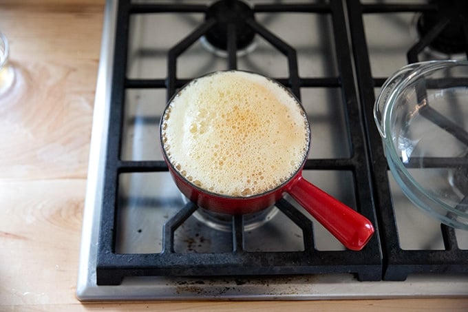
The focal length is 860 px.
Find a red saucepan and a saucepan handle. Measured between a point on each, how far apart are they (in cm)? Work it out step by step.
Red saucepan: pixel (296, 187), depth ≈ 84.5 cm
Saucepan handle: pixel (333, 215), depth ≈ 82.6 cm
Gap across the image ≈ 4.3 cm
Depth gap = 84.5 - 82.6 = 1.9 cm
Straight-line distance = √(gap across the image² + depth gap²) = √(4.3² + 1.9²) = 4.7 cm
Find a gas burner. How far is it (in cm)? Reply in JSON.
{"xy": [228, 219], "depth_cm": 92.1}
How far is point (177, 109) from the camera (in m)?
0.870
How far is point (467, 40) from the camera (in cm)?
100.6
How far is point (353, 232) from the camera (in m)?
0.816
